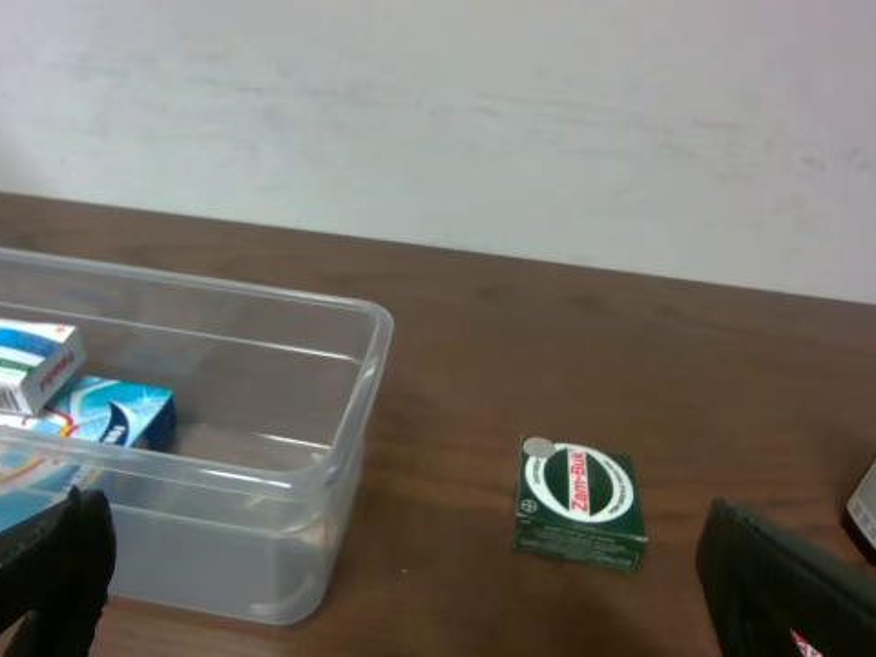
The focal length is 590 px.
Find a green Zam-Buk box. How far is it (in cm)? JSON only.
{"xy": [579, 510], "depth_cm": 29.1}
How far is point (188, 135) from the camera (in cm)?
59.1
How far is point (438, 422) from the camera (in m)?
0.381
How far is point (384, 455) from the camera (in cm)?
35.2
